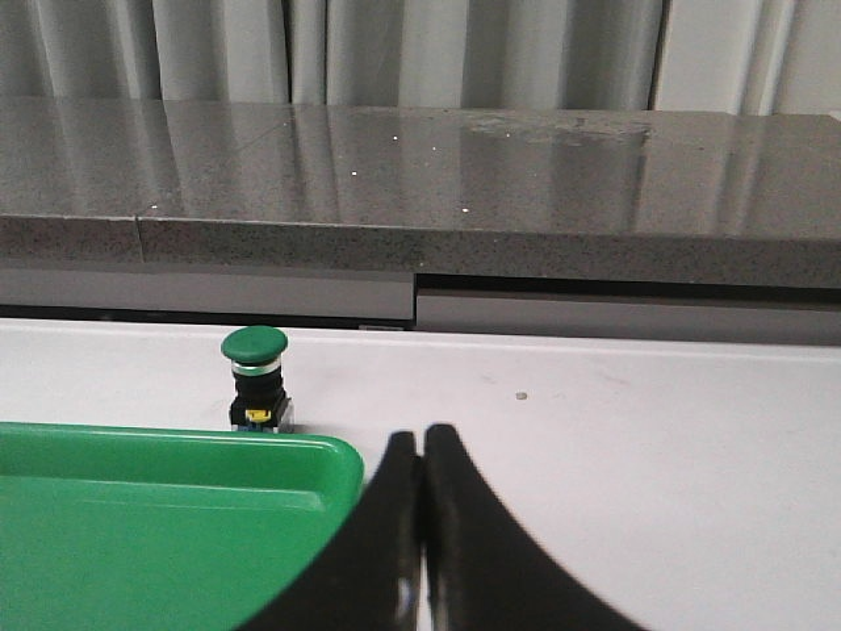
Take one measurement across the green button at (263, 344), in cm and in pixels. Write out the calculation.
Physical size ≈ 3.7 cm
Endpoints: (222, 344), (287, 344)
Size in the image = 287 - 222 = 65 px
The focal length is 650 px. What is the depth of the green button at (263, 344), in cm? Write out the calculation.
Depth = focal length · physical size / size in the image = 650 · 3.7 / 65 = 37.0 cm
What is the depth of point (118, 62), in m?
1.00
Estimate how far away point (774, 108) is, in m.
0.98
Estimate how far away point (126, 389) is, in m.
0.47
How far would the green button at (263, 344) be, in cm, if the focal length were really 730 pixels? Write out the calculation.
Depth = focal length · physical size / size in the image = 730 · 3.7 / 65 = 41.6 cm
